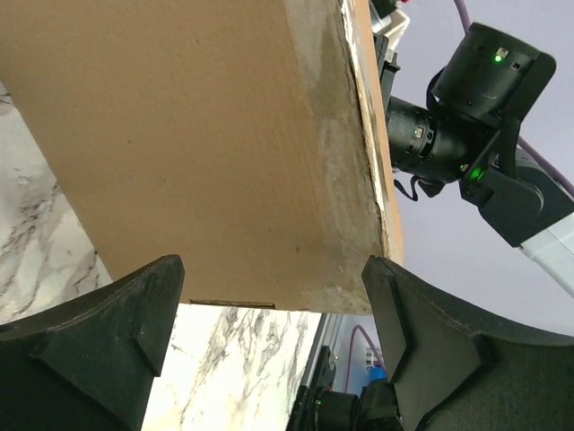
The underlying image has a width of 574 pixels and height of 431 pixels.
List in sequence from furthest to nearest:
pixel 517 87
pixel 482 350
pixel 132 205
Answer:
pixel 517 87 → pixel 132 205 → pixel 482 350

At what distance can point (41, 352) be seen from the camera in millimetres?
65

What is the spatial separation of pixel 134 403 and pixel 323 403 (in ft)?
1.563

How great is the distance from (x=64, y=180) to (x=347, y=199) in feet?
0.545

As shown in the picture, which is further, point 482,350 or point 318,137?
point 318,137

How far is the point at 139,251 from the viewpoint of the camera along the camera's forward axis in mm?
211

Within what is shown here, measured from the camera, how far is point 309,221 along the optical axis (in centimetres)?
15.6

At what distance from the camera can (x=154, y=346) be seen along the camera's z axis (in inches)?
4.66

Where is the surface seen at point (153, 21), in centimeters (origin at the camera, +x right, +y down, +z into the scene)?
(-5.2, -7.6, 13.3)

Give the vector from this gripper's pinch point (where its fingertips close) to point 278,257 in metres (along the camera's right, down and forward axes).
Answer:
(0.001, 0.000, 0.025)

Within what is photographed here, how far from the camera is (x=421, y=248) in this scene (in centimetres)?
68.1

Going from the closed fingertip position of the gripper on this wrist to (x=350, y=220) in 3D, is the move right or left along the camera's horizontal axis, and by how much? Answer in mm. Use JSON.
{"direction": "right", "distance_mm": 32}

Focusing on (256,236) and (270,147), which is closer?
(270,147)

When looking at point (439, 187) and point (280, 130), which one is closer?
point (280, 130)

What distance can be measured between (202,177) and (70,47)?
80mm

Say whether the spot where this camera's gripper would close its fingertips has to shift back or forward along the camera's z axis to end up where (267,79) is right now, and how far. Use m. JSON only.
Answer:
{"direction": "back", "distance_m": 0.019}

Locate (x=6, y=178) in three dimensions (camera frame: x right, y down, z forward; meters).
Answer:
(-0.148, -0.022, 0.182)

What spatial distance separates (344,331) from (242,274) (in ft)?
1.931

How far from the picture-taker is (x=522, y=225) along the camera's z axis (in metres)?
0.287

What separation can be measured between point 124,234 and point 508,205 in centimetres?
28.1

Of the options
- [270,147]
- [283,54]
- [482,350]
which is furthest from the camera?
[270,147]

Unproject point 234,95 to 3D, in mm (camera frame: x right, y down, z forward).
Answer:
(-22, -49, 138)

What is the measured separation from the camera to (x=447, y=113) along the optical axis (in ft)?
0.951

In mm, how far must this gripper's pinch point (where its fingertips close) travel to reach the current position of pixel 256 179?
38

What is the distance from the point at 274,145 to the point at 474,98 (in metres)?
0.199

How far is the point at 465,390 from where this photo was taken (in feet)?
0.227

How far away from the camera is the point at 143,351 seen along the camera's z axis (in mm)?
109
